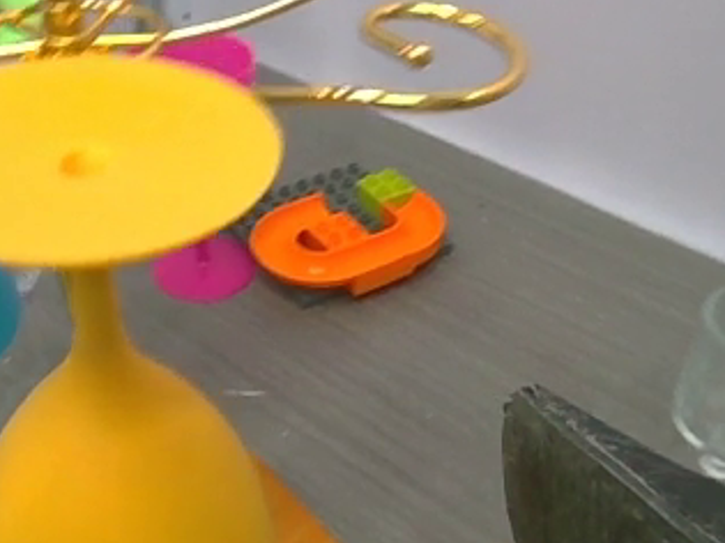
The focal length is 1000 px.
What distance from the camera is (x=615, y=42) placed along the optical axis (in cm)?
75.4

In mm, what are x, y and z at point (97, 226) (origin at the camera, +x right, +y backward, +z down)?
(-45, -165, -8)

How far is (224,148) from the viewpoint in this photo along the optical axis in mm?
186

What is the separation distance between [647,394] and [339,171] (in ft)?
0.992

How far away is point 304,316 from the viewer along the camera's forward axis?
679 mm

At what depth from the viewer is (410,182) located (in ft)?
2.496

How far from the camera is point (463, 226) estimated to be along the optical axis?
2.522ft

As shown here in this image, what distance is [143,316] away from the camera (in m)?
0.671

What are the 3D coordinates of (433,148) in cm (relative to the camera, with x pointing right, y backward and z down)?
(5.7, -85.8, -10.4)

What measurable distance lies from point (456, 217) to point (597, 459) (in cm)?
67.2

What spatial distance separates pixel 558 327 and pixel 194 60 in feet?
0.976

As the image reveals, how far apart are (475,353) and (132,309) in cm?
23.3

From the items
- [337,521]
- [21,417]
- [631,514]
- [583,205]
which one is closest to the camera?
[631,514]

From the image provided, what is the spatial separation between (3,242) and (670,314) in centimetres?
60.0

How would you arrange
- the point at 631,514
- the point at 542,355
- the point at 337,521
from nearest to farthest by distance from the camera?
the point at 631,514 → the point at 337,521 → the point at 542,355

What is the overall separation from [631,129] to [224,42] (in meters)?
0.321

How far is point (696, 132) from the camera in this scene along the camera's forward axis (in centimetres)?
74.5

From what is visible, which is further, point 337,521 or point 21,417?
point 337,521

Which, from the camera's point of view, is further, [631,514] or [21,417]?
[21,417]

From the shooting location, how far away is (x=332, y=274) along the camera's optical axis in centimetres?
67.2

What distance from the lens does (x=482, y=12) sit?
2.673ft

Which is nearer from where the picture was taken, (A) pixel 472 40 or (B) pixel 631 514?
(B) pixel 631 514

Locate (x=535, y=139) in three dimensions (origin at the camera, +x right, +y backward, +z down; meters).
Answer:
(0.137, -0.837, -0.108)
